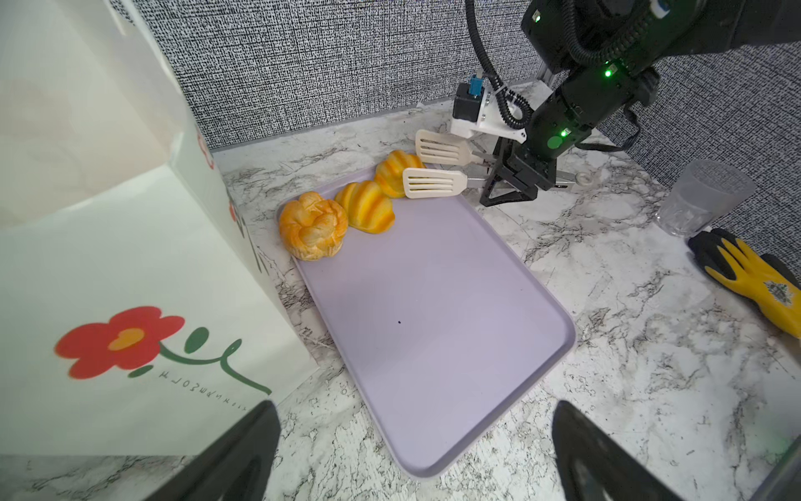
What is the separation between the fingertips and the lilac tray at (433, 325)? Around 9.9 in.
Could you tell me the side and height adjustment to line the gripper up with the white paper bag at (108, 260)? Left: 4.0 in, up: 1.7 in.
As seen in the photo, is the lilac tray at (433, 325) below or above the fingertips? Above.
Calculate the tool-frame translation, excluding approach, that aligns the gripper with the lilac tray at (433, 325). Right: 1.2 in, down: 5.5 in.
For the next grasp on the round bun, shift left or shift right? Left.
